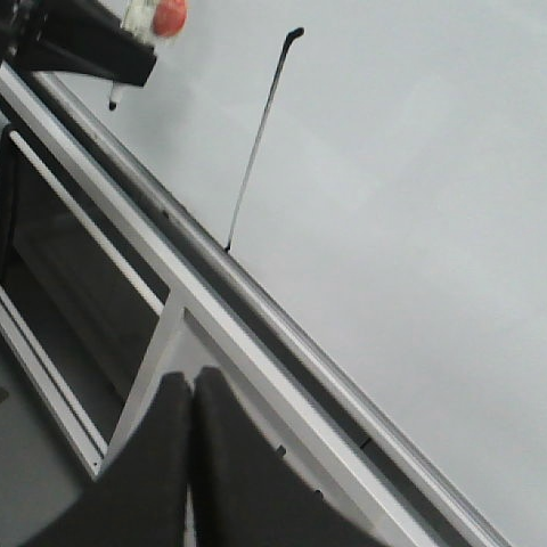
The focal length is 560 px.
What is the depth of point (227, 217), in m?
0.386
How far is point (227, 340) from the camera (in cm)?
41.7
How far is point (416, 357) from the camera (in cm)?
30.4
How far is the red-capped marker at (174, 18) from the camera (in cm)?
29.8
